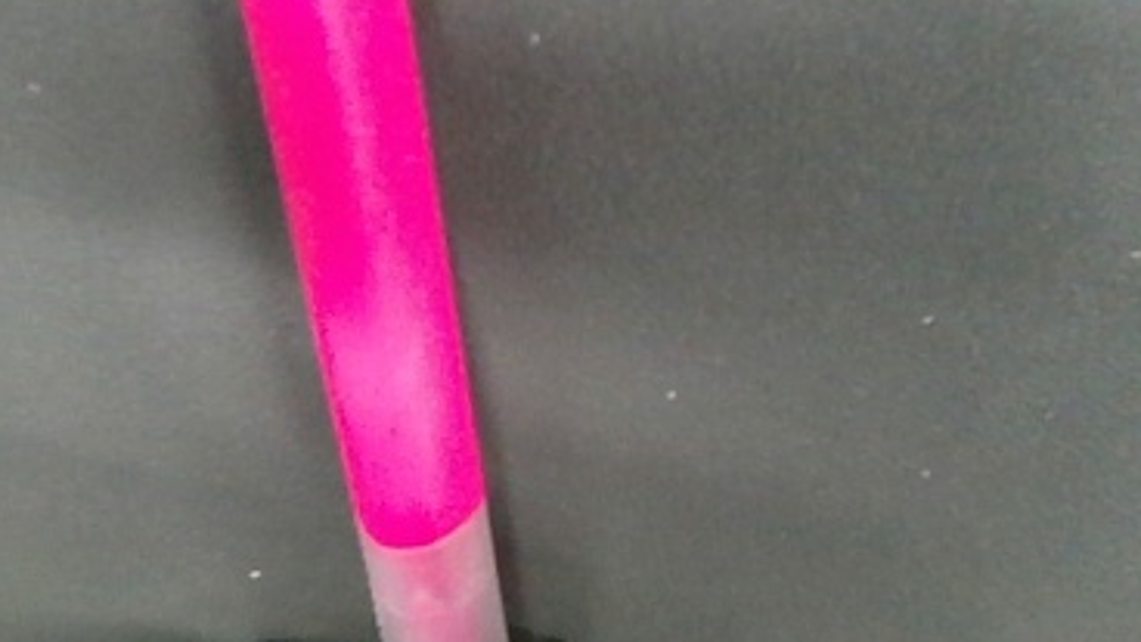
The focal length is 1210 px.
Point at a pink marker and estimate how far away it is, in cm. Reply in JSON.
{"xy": [330, 119], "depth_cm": 10.8}
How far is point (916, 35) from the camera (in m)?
0.116
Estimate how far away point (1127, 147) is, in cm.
12.0
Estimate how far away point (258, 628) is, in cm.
15.3
